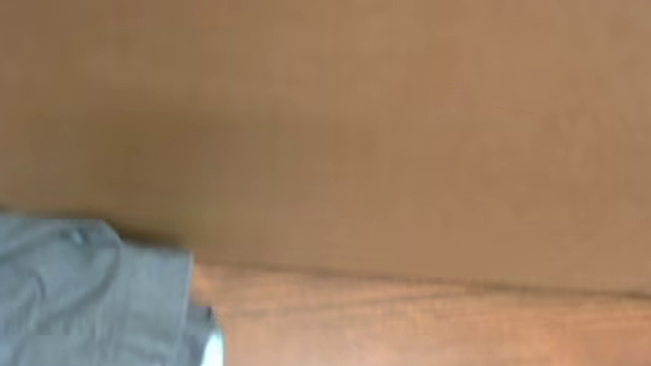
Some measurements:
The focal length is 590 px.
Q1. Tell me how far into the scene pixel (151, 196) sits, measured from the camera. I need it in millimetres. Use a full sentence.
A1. In camera coordinates, pixel (151, 196) has a depth of 404 millimetres.

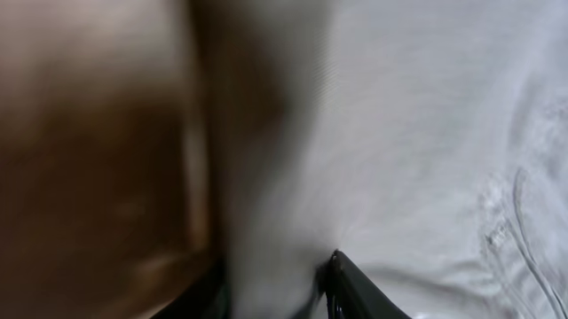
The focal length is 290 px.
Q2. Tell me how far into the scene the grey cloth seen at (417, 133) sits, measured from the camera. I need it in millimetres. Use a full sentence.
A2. In camera coordinates, the grey cloth seen at (417, 133) has a depth of 123 millimetres.

